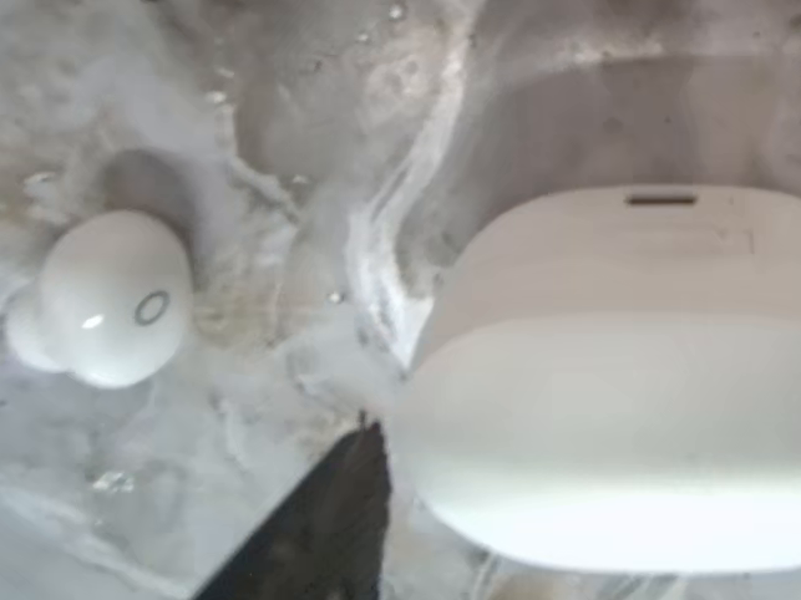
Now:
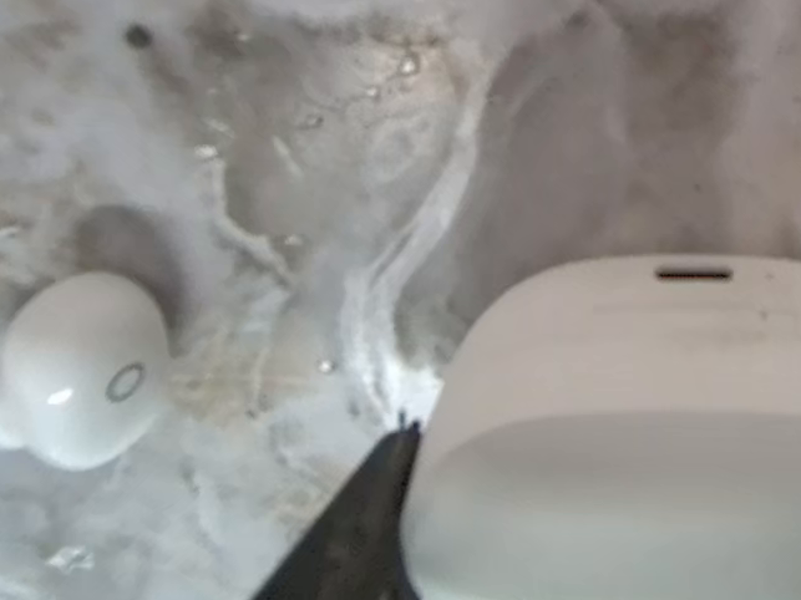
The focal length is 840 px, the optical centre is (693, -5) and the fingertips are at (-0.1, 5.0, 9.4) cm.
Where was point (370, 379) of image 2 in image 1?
[376, 308]
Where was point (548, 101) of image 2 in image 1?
[526, 42]
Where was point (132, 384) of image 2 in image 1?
[158, 309]
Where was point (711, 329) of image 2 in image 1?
[675, 251]
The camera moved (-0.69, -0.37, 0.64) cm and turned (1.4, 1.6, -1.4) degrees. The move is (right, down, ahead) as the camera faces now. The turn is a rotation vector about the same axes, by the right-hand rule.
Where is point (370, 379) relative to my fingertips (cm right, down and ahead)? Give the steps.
Same point in image 1: (376, 308)
Lens distortion: small
With the camera's turn undone = (376, 308) rotated by (-1.4, -1.6, 1.4) degrees = (338, 327)
Parallax in y = 327 - 379 = -52 px
Pixels from centre = 327 - (-5) = 332 px
Depth = (focal length * move down - pixels from centre * move ahead) / parallax = (840 * (-0.37) - 332 * 0.64) / (-52) = (-310.8 - 212.48) / (-52) = -523.28 / (-52) = 10.1 cm
Right of the camera: about -3.9 cm
Down from the camera: about 4.3 cm
From the fingertips = (right, down, depth) - fingertips = (-3.9, 4.3, 10.1) - (-0.1, 5.0, 9.4) = (-3.8, -0.7, 0.7) cm
Between the fingers? maybe
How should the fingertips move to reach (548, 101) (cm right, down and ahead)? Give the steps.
Same point in image 1: (526, 42)
Lens distortion: small
With the camera's turn undone = (526, 42) rotated by (-1.4, -1.6, 1.4) degrees = (500, 59)
Parallax in x = 500 - 548 = -48 px
Pixels from centre = 500 - 693 = -193 px
Depth = (focal length * move right - pixels from centre * move ahead) / parallax = (840 * (-0.69) - (-193) * 0.64) / (-48) = (-579.6 - (-123.52)) / (-48) = -456.08 / (-48) = 9.5 cm
Right of the camera = (x - centre x) * depth / focal length = (548 - 693) * 9.5 / 840 = -1.6 cm
Down from the camera = (y - centre y) * depth / focal length = (101 - (-5)) * 9.5 / 840 = 1.2 cm
From the fingertips = (right, down, depth) - fingertips = (-1.6, 1.2, 9.5) - (-0.1, 5.0, 9.4) = (-1.5, -3.8, 0.1) cm
Between the fingers? no
